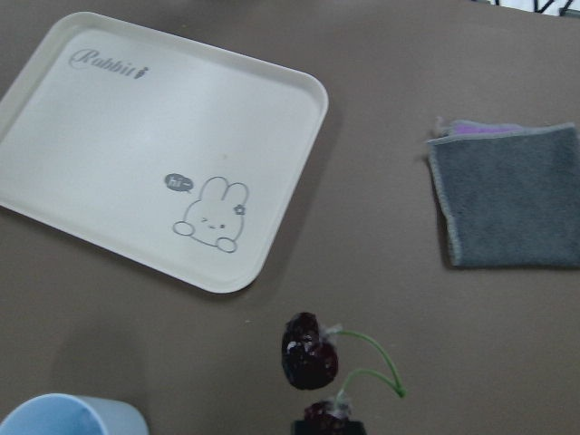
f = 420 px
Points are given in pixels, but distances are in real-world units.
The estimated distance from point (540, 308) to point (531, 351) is 1.3 inches.
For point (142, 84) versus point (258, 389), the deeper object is point (142, 84).
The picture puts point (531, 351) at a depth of 12.4 inches.
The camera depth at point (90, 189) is 15.2 inches.
